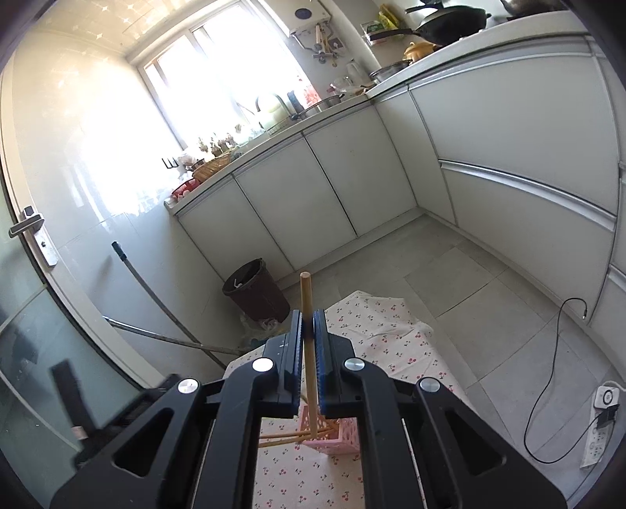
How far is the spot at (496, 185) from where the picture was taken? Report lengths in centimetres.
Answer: 53.5 centimetres.
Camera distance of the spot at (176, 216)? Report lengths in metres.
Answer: 1.177 metres.
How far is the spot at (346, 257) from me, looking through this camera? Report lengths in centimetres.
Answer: 139.8 centimetres.
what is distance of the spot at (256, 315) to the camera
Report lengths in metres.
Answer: 1.155 metres.
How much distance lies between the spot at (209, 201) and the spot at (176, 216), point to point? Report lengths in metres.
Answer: 0.223 metres.
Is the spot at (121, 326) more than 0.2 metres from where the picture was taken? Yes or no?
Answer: Yes.
